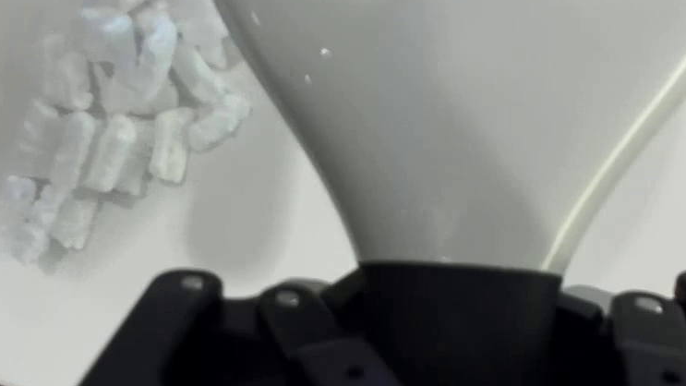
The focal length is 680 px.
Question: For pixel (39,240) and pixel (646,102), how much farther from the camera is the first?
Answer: Approx. 11.8 cm

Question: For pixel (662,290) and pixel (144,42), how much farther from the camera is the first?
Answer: Approx. 7.0 cm

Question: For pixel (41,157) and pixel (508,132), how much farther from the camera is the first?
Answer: Approx. 12.2 cm

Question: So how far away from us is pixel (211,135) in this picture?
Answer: Approx. 27.2 cm

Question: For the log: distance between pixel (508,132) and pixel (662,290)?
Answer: Approx. 22.0 cm

